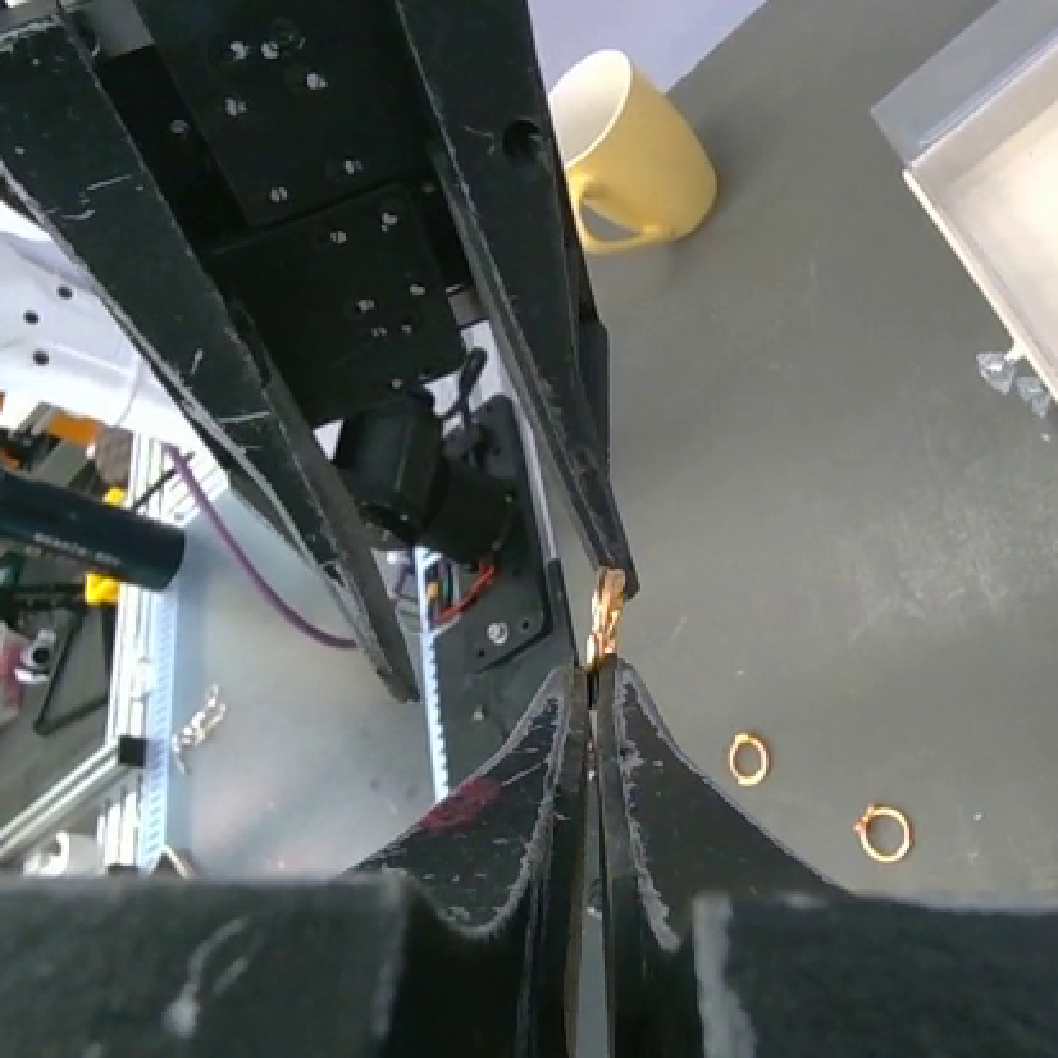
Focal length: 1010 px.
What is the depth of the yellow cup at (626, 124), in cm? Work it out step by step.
Real size ≈ 11.4 cm
Edges: (608, 49), (656, 241)
Size in the image = √((656 - 608)² + (241 - 49)²) = 198 px
Depth = focal length × real size / size in the image = 1010 × 11.4 / 198 = 58.2 cm
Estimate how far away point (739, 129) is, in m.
0.656
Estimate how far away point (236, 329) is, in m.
0.172
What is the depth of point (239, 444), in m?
0.172
